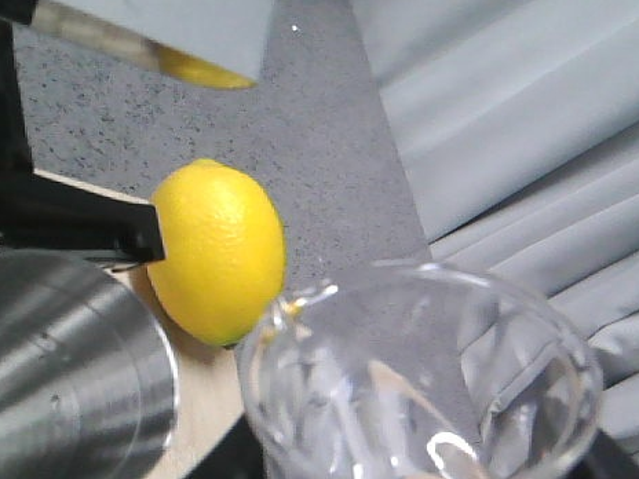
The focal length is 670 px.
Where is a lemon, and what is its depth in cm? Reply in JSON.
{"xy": [215, 281], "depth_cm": 29.6}
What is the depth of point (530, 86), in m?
0.649
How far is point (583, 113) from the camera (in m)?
0.617
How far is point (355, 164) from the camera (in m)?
0.618
